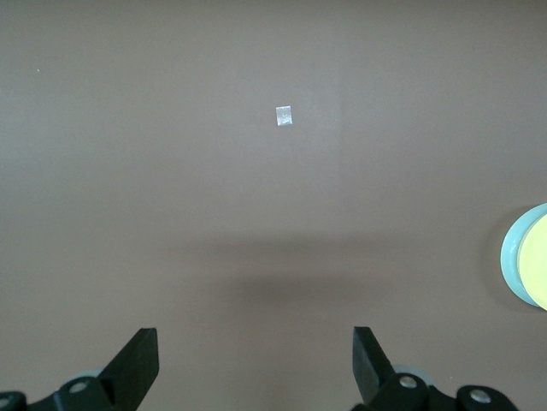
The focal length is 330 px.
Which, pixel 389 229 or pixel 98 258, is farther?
pixel 98 258

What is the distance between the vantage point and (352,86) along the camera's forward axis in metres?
0.531

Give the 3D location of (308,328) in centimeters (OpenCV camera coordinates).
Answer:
(5.8, 20.9, 58.2)

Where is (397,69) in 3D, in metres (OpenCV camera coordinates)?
(0.192, -0.221, 0.523)

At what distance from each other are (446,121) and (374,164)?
132mm

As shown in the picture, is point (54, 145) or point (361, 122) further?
point (54, 145)

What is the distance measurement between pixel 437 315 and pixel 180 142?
0.528m

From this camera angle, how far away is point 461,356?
0.571 m

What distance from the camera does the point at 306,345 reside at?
1.922ft

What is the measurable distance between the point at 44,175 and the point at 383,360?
65.3 cm

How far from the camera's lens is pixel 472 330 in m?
0.565

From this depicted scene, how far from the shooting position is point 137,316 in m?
0.600

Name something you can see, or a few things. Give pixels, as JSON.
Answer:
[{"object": "yellow plate", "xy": [538, 272]}]

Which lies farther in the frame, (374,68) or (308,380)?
(308,380)

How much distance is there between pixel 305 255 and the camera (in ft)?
1.861

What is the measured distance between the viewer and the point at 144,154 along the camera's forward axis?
1.851 feet

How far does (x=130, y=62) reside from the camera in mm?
547

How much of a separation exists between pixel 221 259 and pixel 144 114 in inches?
10.94
